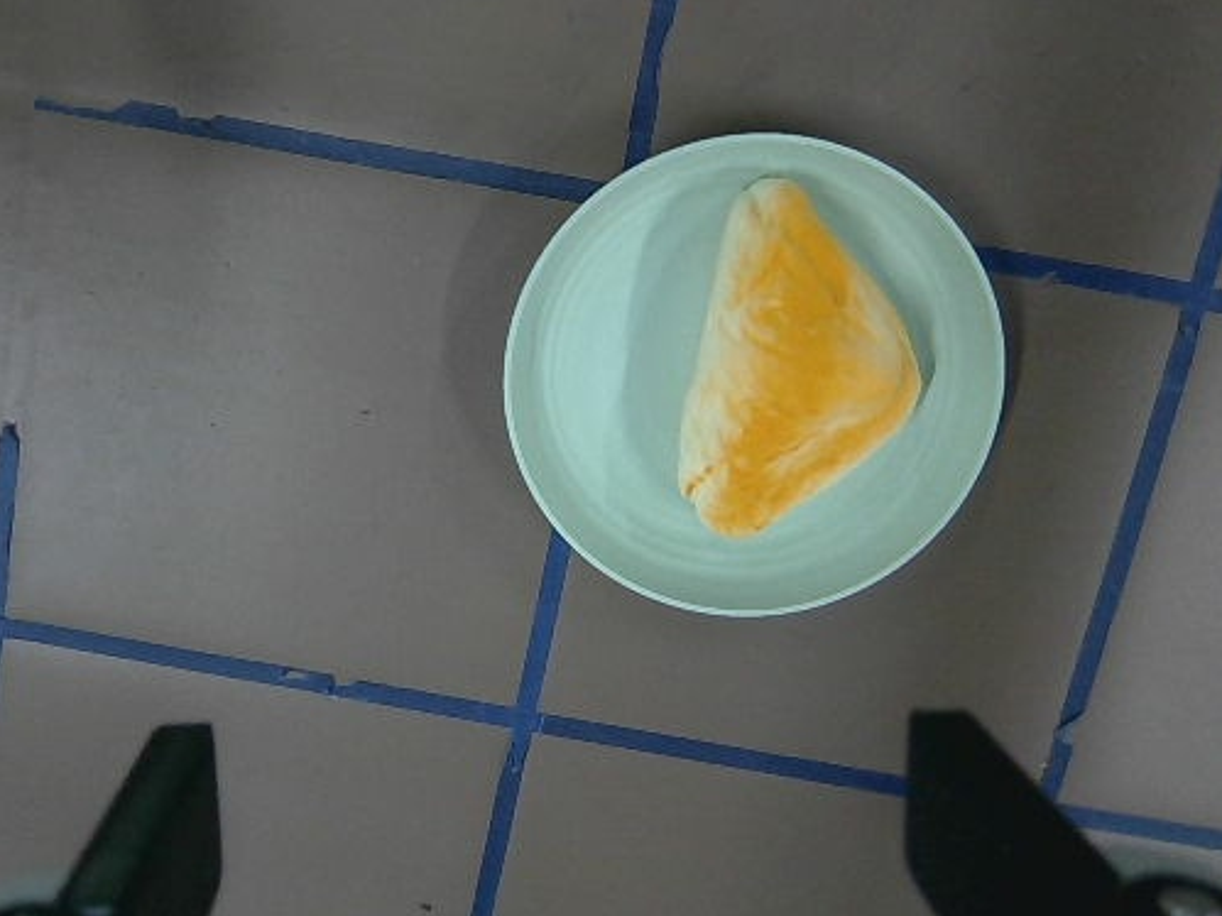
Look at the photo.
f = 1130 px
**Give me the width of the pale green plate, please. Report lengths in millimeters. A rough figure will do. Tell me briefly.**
Best guess: 200 mm.

